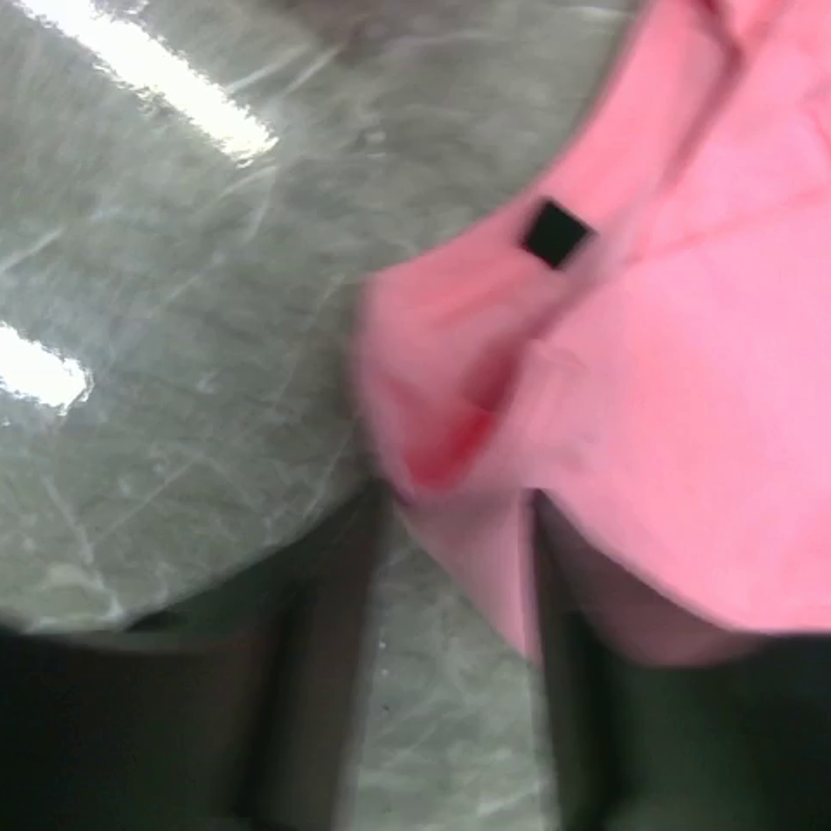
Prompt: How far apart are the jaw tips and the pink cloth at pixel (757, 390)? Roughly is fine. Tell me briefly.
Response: Measured at the fingertips, my distance to the pink cloth at pixel (757, 390) is 15 cm.

